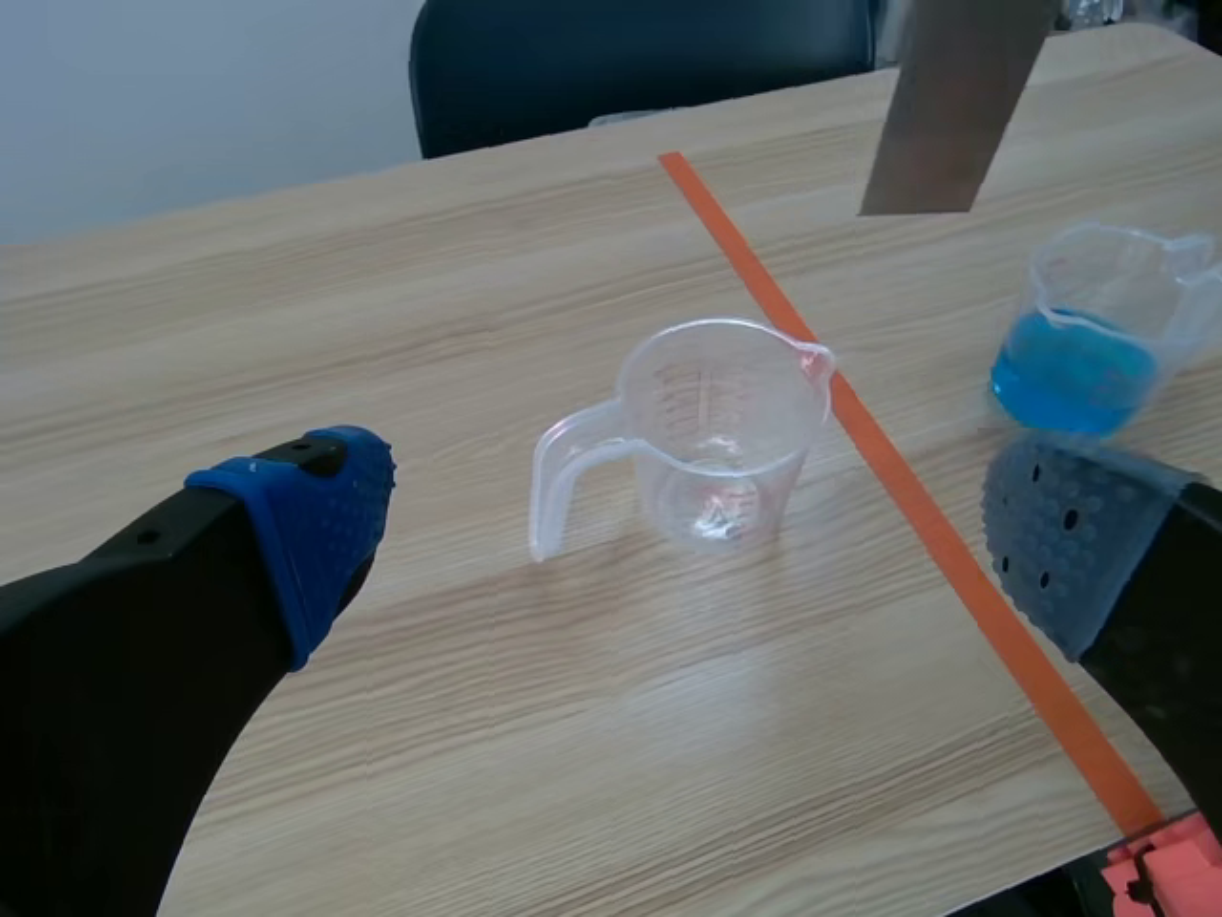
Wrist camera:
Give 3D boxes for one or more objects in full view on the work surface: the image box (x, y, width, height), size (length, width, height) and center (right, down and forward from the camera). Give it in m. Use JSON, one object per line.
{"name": "clear plastic measuring cup", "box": [529, 319, 305, 241], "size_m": [0.131, 0.088, 0.086], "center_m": [0.032, -0.004, 0.361]}

